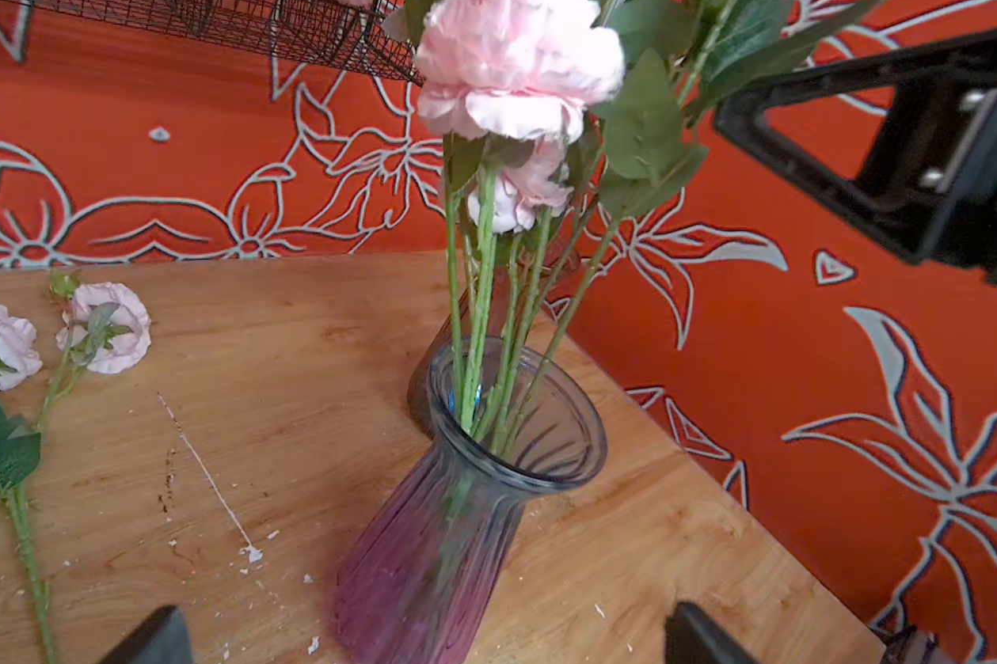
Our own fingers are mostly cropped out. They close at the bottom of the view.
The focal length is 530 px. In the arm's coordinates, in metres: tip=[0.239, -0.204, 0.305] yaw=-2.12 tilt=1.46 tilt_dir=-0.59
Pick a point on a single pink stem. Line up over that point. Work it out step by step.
Single pink stem: pixel (28, 544)
Where the gripper would land: below the picture
Error right in the picture ≈ -0.171 m
Error up in the picture ≈ 0.165 m
Picture right, in the arm's axes = (cos(yaw), sin(yaw)) = (cos(-2.12), sin(-2.12)) = (-0.522, -0.853)
Picture up, in the arm's axes = (-sin(yaw), cos(yaw)) = (0.853, -0.522)
Move = error right × picture right + error up × picture up = -0.171 × (-0.522, -0.853) + 0.165 × (0.853, -0.522) = (0.230, 0.060) m
Target = tip + move = (0.239, -0.204) + (0.230, 0.060) = (0.469, -0.144) m
Length of the move = √(0.230² + 0.060²) = 0.238 m
Lined up before moving (within 0.02 m)? 0.238 ≥ 0.02, so no
